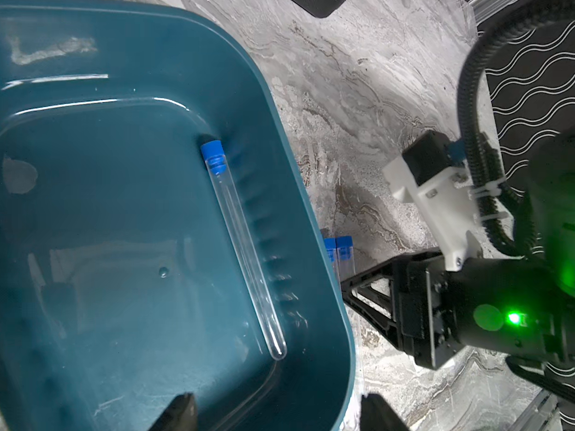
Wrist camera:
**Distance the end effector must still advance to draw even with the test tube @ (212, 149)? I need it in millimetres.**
approx. 163 mm

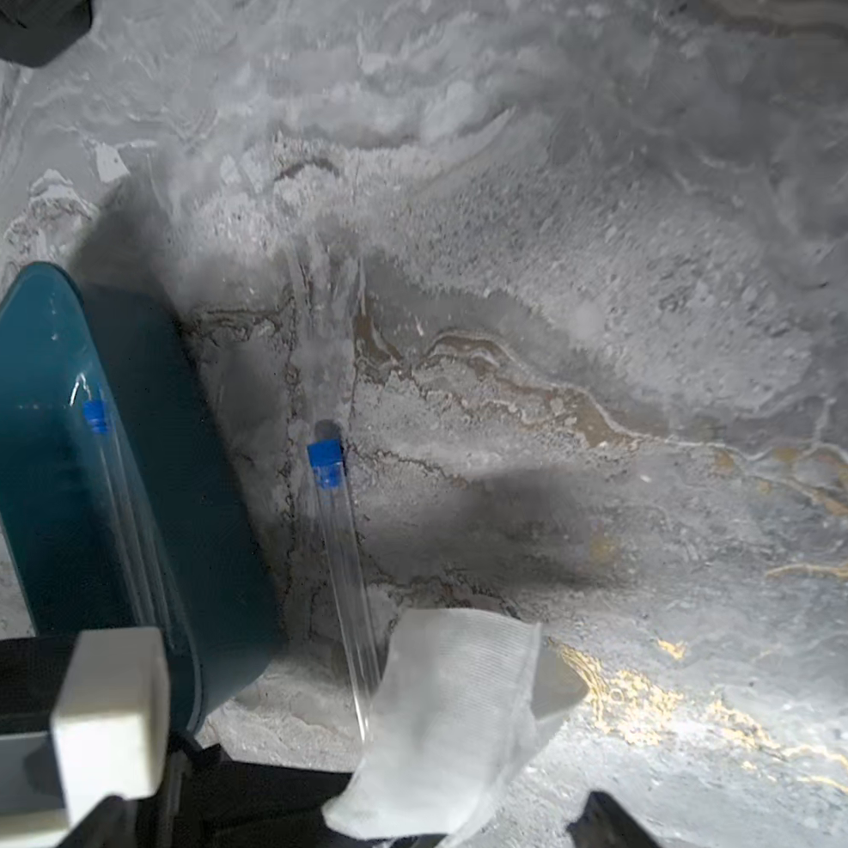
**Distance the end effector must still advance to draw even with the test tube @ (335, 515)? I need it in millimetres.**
approx. 187 mm

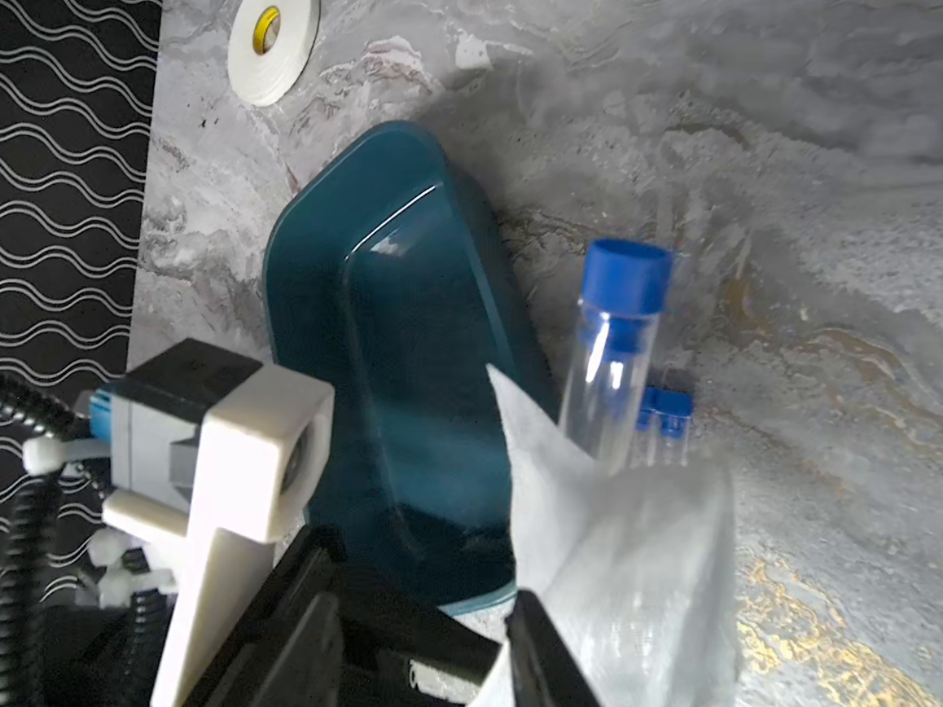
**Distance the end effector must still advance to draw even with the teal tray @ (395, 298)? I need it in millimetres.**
approx. 284 mm

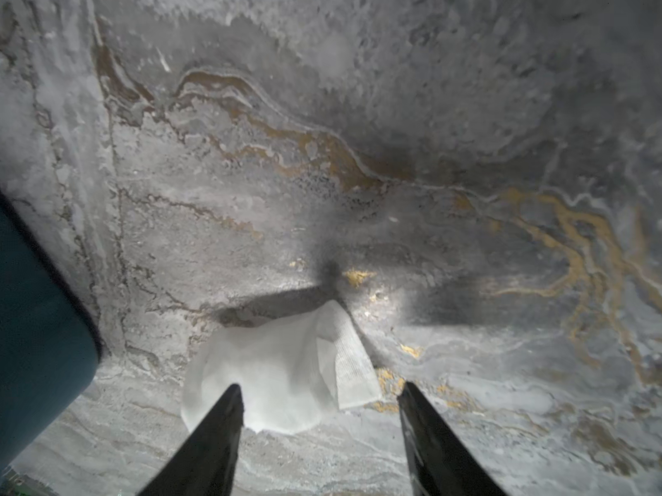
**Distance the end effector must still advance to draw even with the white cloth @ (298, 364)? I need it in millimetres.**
approx. 10 mm

